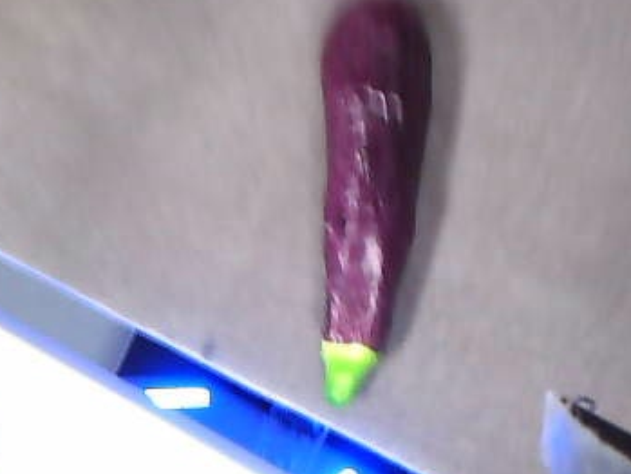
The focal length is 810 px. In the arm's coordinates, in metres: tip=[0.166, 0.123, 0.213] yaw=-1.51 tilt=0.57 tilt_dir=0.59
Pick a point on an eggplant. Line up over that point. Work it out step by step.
Eggplant: pixel (376, 47)
Where the gripper would land: (431, 381)
Offset right in the picture ~ -0.014 m
Offset up in the picture ~ 0.128 m
Picture right, in the arm's axes = (cos(yaw), sin(yaw)) = (cos(-1.51), sin(-1.51)) = (0.061, -0.998)
Picture up, in the arm's axes = (-sin(yaw), cos(yaw)) = (0.998, 0.061)
Move = offset right * picture right + offset up * picture up = -0.014 * (0.061, -0.998) + 0.128 * (0.998, 0.061) = (0.127, 0.022) m
Target = tip + move = (0.166, 0.123) + (0.127, 0.022) = (0.293, 0.145) m
Distance to move = sqrt(0.127**2 + 0.022**2) = 0.129 m
Already lined up (within 0.02 m)? 0.129 >= 0.02, so no
